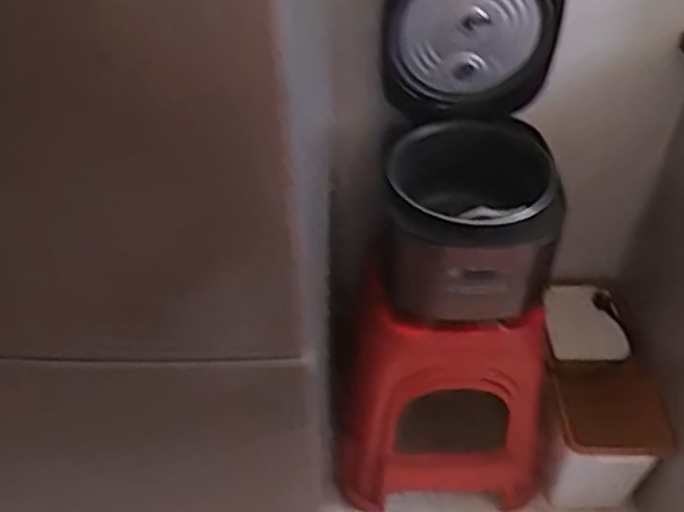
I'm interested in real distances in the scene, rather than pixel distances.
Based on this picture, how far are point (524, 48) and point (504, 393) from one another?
52.9cm

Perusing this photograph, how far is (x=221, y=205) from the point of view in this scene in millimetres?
793

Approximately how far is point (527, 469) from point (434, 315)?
0.444 m

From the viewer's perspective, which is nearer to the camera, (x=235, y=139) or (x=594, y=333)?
(x=235, y=139)

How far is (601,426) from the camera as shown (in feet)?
4.078

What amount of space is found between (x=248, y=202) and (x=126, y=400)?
1.619 ft

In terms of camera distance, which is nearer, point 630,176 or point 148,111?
point 148,111

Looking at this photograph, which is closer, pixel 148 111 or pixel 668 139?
pixel 148 111

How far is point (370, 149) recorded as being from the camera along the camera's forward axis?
46.76 inches

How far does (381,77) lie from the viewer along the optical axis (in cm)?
110.3

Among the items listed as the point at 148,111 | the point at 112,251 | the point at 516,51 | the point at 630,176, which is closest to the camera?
the point at 148,111

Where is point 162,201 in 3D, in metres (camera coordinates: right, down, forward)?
(-0.194, -0.059, 0.774)

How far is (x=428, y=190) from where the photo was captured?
1.182m

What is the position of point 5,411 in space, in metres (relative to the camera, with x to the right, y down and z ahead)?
(-0.502, 0.232, 1.066)

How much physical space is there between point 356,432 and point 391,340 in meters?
0.209

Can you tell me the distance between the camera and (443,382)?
1.144 m

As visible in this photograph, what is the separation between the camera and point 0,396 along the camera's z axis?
1.053 metres

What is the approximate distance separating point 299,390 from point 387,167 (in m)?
0.392

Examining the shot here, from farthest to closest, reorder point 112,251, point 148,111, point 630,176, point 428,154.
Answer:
point 630,176, point 428,154, point 112,251, point 148,111

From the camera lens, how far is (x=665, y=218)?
1193 millimetres

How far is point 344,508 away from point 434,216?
68.4 cm

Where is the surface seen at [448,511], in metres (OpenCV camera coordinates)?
(0.199, 0.480, 1.365)

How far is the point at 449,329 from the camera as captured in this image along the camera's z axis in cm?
107.2
